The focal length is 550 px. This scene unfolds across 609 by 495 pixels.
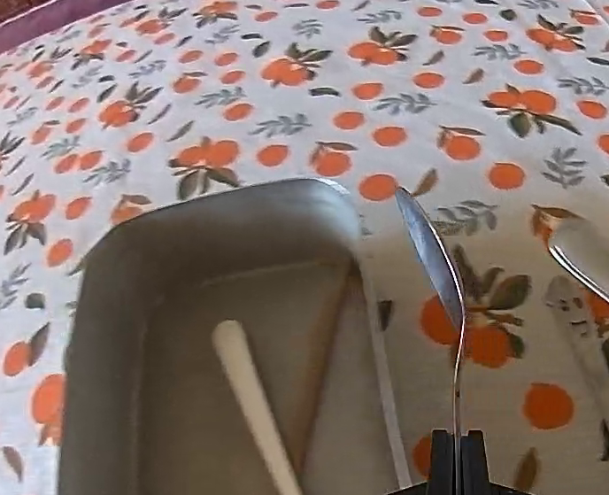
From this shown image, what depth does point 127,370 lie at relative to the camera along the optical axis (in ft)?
0.80

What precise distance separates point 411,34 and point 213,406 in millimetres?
319

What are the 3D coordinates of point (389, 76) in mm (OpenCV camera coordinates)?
(55, -122, 371)

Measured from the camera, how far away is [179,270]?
26.6 centimetres

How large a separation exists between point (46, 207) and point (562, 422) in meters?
0.35

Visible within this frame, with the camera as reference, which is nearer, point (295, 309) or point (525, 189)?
point (295, 309)

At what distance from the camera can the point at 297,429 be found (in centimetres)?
21.5

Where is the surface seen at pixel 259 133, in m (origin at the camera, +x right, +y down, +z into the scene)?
(-0.032, -0.075, 0.354)

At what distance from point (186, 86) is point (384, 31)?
16.3 cm

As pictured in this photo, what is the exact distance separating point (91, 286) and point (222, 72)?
0.25 m

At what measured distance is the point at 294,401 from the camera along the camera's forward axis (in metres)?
0.22

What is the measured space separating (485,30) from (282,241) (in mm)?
267

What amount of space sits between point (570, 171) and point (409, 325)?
0.14 m

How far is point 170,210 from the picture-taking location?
24.1cm

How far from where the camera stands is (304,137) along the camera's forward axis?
0.34m

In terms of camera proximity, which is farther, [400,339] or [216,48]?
[216,48]

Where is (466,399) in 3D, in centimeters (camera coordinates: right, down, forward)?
(6.4, 6.2, 20.8)

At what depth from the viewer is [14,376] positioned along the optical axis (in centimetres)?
27.2

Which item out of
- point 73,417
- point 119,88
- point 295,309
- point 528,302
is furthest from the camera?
point 119,88

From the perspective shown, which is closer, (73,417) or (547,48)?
(73,417)

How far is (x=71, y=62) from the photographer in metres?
0.53

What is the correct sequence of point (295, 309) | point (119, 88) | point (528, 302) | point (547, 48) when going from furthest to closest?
point (119, 88) → point (547, 48) → point (295, 309) → point (528, 302)

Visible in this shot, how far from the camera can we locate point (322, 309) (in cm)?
25.0
